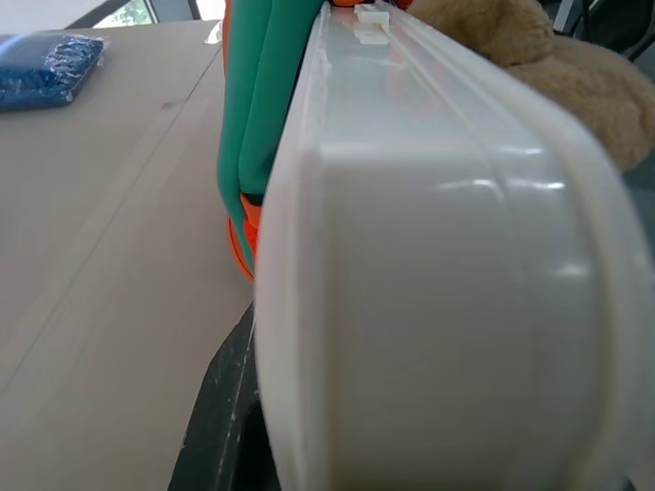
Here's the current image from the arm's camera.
Q1. Depth reading at pixel 515,377, in cm? No need to be exact.
A1. 6 cm

Q2. Estimate the distance from the camera to pixel 63,264. [cm] No need to be exact.
A2. 33 cm

Q3. Depth reading at pixel 351,170, in cm? No need to be exact.
A3. 7 cm

